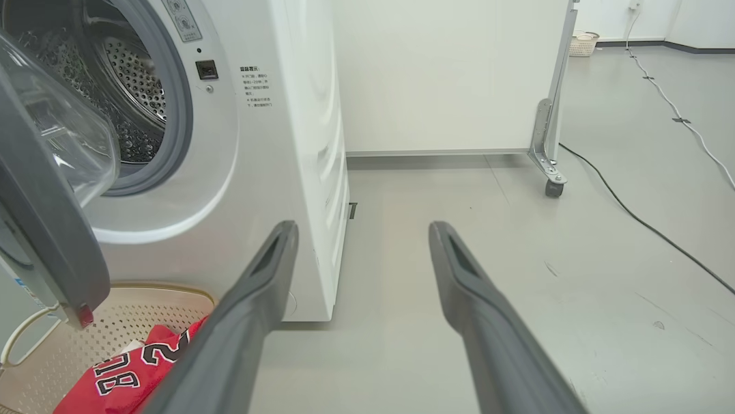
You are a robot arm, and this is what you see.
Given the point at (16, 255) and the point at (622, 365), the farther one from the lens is the point at (622, 365).
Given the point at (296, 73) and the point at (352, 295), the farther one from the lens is the point at (352, 295).
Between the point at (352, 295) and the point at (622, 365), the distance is 477 millimetres.
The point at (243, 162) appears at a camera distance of 431 millimetres.
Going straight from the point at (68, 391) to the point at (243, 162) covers 422 millimetres.
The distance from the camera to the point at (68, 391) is 432 millimetres.
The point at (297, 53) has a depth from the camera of 439 millimetres.
